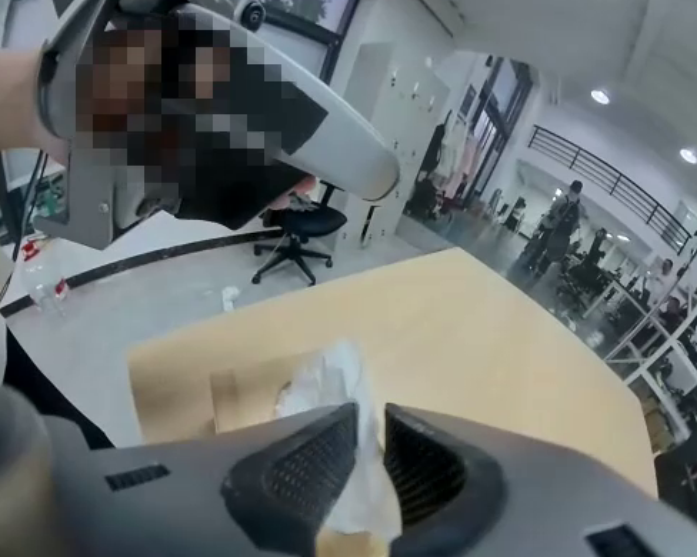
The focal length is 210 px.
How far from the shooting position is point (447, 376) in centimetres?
31.1

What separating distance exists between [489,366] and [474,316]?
151 mm

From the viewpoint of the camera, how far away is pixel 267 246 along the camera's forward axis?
1.823 meters

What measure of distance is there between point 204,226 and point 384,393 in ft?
6.438

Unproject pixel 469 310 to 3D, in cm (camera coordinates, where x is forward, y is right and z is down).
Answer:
(48.3, 29.9, 7.7)

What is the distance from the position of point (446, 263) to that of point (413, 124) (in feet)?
5.587

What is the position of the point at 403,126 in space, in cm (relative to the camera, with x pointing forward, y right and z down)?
(164.8, 44.4, -132.8)

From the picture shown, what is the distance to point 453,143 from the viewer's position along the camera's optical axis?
236.3 centimetres

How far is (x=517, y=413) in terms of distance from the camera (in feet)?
0.879

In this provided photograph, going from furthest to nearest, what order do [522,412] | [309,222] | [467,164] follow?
1. [467,164]
2. [309,222]
3. [522,412]

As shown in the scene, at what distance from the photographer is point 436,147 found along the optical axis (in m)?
2.369

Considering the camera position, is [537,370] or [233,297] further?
[233,297]

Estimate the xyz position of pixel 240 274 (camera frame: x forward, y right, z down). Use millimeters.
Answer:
(1586, -822, -36)

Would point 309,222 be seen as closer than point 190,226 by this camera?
Yes

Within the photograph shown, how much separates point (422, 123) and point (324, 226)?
1.426 meters

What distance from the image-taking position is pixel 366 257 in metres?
2.193

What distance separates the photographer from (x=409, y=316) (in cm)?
40.9

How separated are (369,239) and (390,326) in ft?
6.759

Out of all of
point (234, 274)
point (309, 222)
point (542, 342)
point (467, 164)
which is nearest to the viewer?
point (542, 342)

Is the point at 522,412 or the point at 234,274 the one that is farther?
the point at 234,274

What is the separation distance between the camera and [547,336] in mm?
488

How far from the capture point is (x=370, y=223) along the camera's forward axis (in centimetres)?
221.6

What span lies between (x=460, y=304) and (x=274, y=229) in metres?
1.925
